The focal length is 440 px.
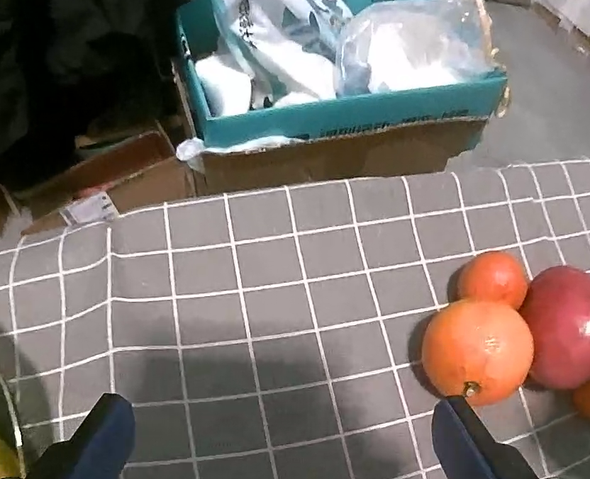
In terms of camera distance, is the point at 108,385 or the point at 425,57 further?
the point at 425,57

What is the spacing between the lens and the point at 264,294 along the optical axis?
0.27 m

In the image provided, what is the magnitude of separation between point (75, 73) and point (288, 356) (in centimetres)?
47.1

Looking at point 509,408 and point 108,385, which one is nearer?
point 108,385

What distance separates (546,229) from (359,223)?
15.4 centimetres

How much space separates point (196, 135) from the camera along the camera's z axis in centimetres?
43.4

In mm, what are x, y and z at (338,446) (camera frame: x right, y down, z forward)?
(25, 113, 218)

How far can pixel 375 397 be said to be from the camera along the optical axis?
237 millimetres

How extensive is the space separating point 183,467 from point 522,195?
0.30 meters

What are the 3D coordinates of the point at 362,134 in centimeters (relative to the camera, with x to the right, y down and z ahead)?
(7.0, -11.1, 44.6)

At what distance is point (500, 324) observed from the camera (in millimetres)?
206

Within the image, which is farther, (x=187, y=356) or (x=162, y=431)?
(x=187, y=356)

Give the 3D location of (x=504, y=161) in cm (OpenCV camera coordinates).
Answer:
(46.8, -18.2, 88.7)

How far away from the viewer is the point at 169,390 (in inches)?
8.64

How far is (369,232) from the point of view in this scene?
28.9 centimetres

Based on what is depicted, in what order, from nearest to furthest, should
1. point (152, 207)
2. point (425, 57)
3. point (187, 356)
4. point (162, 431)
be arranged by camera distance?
point (162, 431), point (187, 356), point (152, 207), point (425, 57)

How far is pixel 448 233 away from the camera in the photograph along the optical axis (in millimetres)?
293

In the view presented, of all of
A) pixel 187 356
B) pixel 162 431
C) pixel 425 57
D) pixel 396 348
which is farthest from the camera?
pixel 425 57

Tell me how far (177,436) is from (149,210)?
0.486 feet

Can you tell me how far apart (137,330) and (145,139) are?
1.665 ft

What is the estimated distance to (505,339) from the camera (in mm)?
202

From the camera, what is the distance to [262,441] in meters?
0.21

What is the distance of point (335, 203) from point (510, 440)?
0.19 metres
